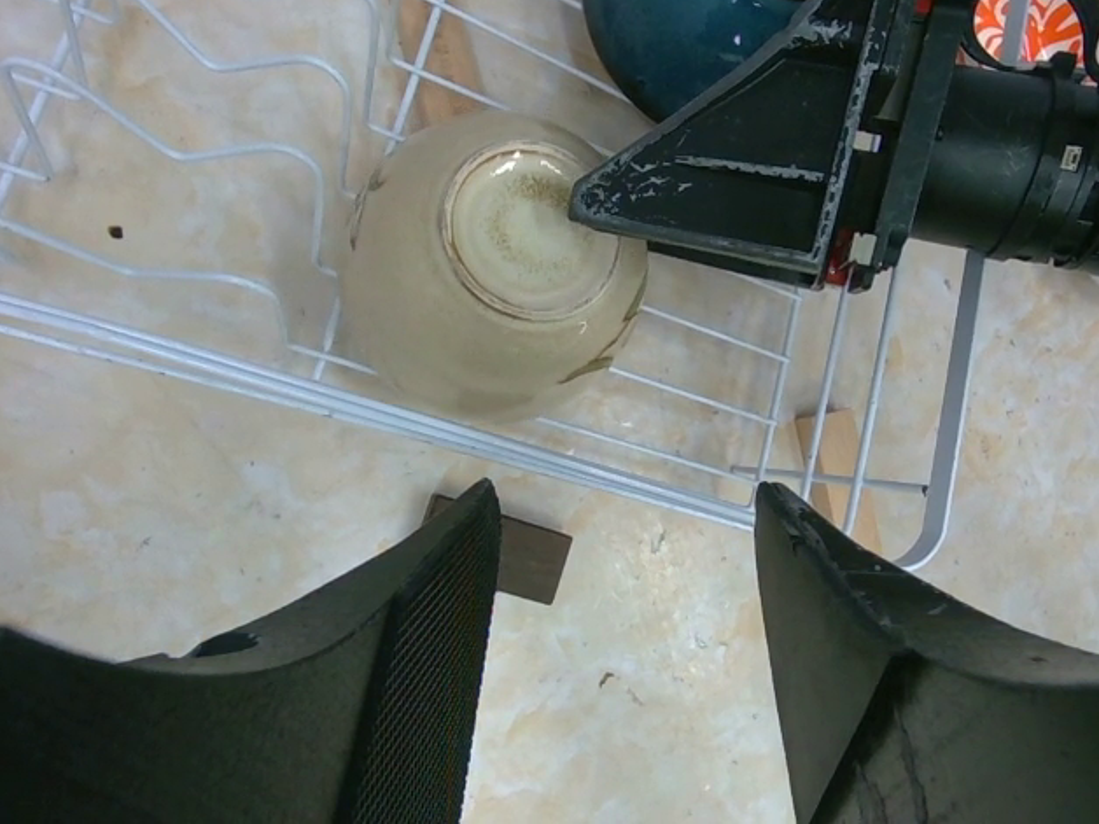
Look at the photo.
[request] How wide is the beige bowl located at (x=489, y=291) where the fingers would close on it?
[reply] 9.8 centimeters
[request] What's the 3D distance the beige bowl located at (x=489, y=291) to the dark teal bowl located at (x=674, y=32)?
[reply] 14.4 centimeters
